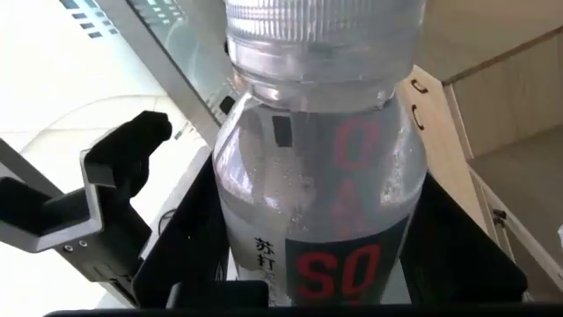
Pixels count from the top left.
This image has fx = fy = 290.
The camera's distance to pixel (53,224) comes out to 30.6 cm.
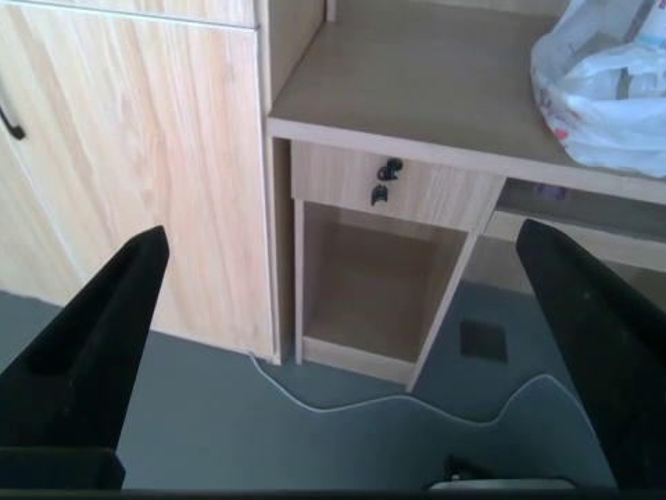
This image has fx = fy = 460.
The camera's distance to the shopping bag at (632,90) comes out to 50.7 cm.
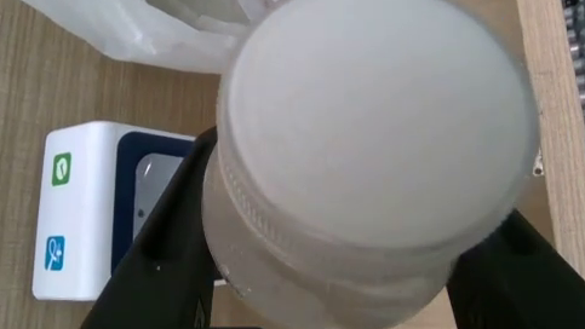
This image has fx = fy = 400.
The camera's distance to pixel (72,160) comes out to 21.2 cm.
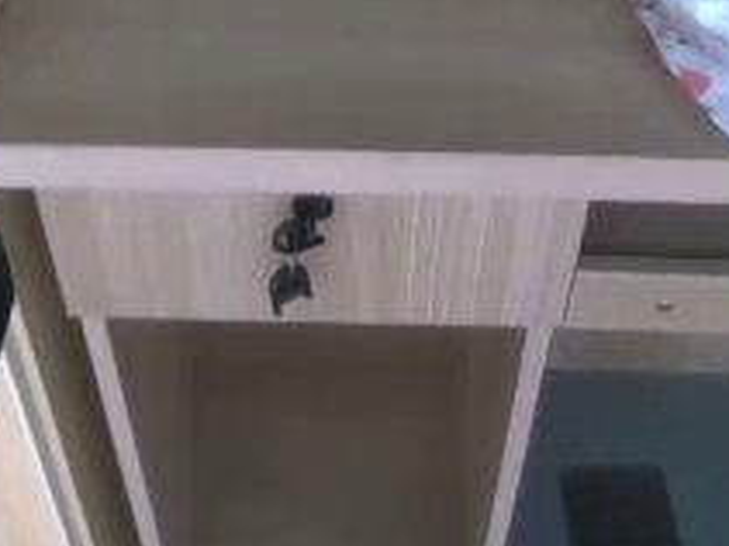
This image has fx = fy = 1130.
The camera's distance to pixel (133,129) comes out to 52.1 cm.
